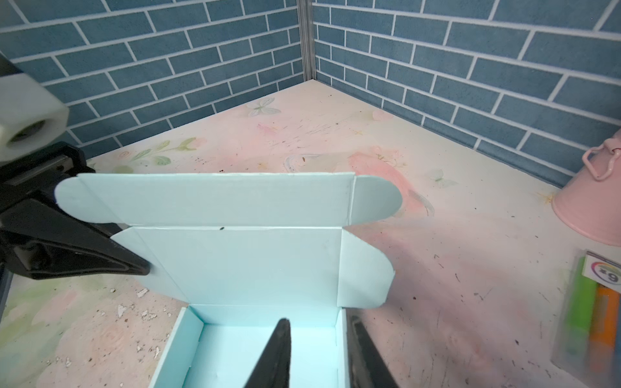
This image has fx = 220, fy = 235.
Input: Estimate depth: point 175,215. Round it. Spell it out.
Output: fourteen centimetres
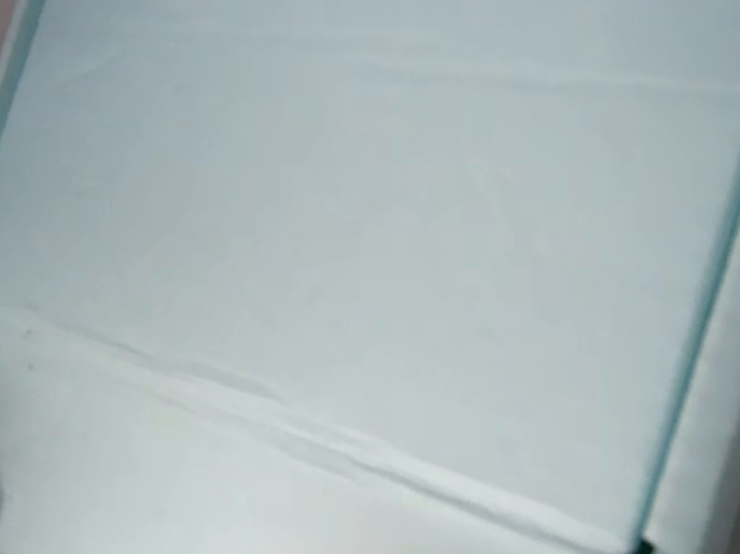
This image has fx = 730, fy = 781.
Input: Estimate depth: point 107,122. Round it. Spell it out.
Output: fifteen centimetres
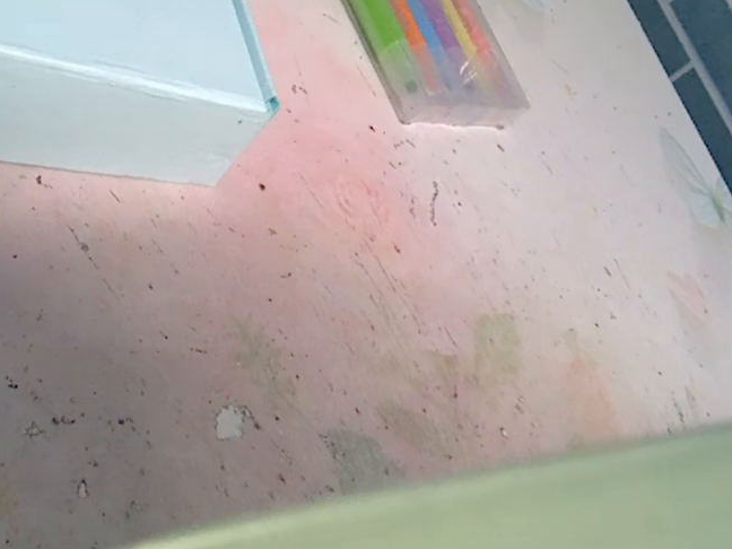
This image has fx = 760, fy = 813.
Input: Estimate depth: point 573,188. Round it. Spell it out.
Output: fifty-three centimetres
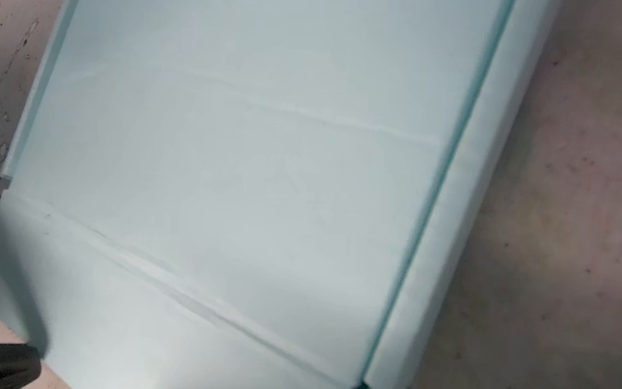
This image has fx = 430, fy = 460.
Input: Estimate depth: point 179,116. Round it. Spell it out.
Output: twelve centimetres
